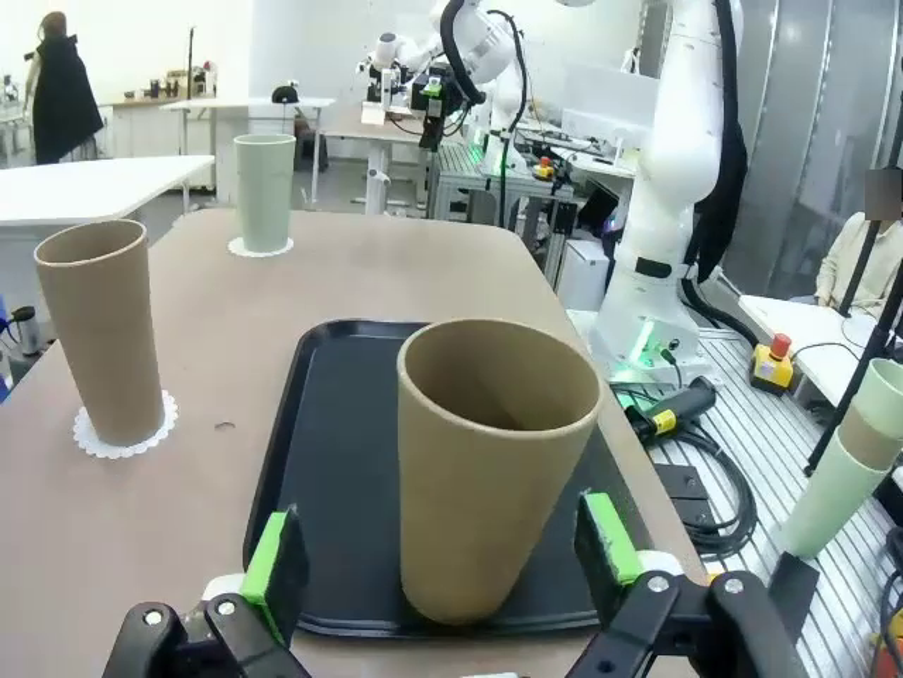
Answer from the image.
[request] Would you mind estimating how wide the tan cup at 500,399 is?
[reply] Probably around 2.9 inches.
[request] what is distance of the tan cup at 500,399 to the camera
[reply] I'd say 10.2 inches.
